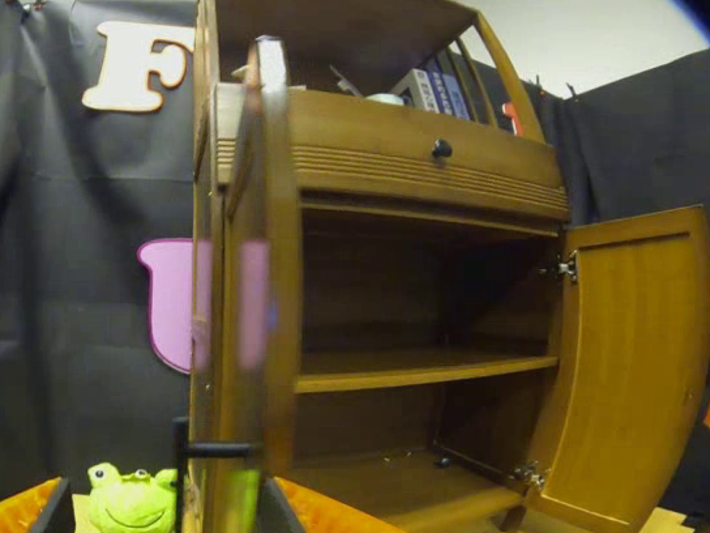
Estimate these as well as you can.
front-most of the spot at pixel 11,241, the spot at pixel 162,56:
spot at pixel 11,241
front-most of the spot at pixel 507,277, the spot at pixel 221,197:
spot at pixel 221,197
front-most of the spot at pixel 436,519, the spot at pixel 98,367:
spot at pixel 436,519
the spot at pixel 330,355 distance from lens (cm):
68
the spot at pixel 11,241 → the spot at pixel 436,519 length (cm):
91
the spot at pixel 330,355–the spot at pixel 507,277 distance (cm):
37
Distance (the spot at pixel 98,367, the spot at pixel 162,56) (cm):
79
